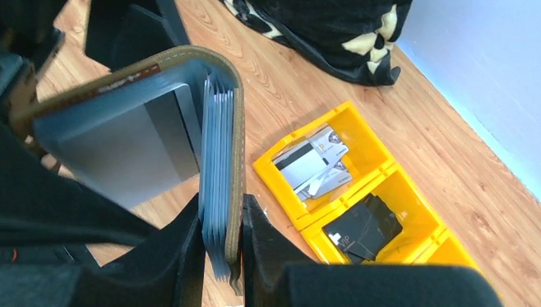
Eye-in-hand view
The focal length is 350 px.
**i need the depth for the card holder seen at (133, 125)**
~13.3 centimeters

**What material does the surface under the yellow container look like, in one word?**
Wood

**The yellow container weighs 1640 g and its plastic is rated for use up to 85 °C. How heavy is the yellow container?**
The yellow container weighs 1640 g.

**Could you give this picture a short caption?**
Gripper holding a sleeved booklet near a bin

**Tell me the distance from the viewpoint to the spot at pixel (388, 38).**
~66.3 centimeters

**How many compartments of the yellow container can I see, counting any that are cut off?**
Three compartments can be seen.

